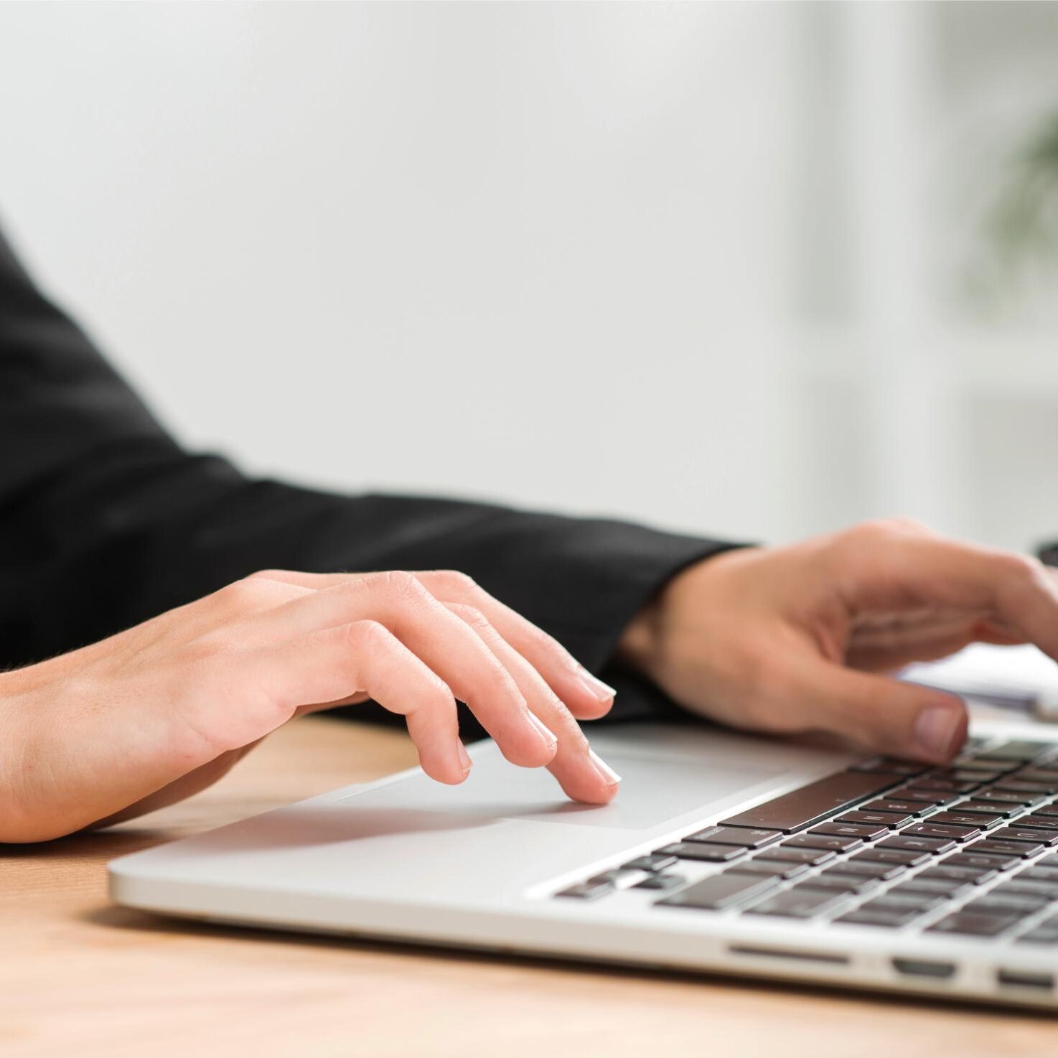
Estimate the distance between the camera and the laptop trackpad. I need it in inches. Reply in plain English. The laptop trackpad appears at a camera distance of 23.3 inches.
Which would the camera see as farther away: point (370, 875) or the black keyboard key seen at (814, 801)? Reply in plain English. For point (370, 875) versus the black keyboard key seen at (814, 801), the deeper object is the black keyboard key seen at (814, 801).
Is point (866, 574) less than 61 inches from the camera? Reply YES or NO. YES.
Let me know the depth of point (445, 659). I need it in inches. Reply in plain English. From where the picture was taken, point (445, 659) is about 23.0 inches away.
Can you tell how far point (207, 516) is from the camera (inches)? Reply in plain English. The distance from the camera to point (207, 516) comes out to 33.2 inches.
